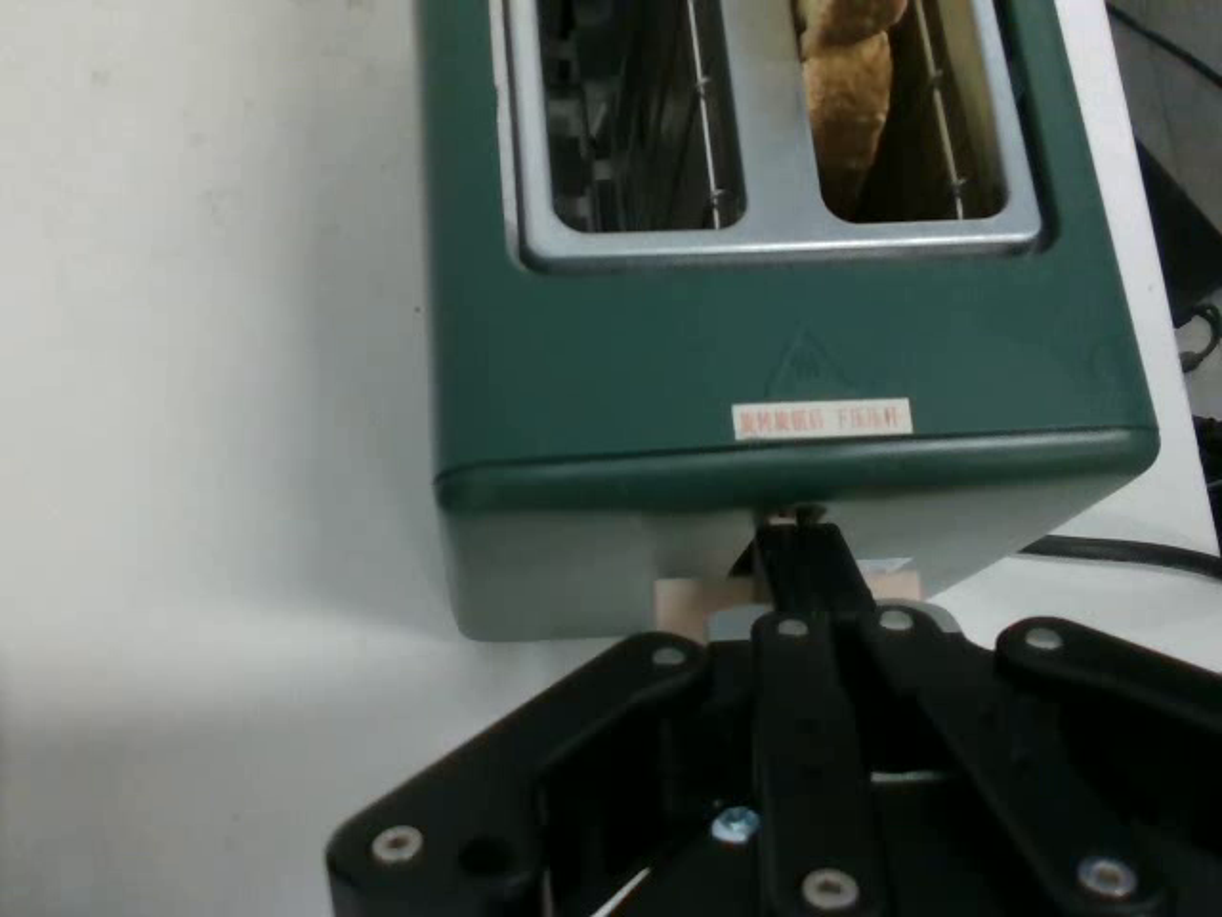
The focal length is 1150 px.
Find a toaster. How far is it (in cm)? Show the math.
Position in the image: (690, 344)
Opposite edges: (431, 321), (1125, 300)
Size in pixels = sqrt((1125 - 431)^2 + (321 - 300)^2) = 694 px
Actual size: about 12.0 cm
Distance = focal length * actual size / size in pixels = 1150 * 12.0 / 694 = 19.9 cm
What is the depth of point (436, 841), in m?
0.109
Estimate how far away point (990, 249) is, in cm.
20.5
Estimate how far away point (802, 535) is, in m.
0.188
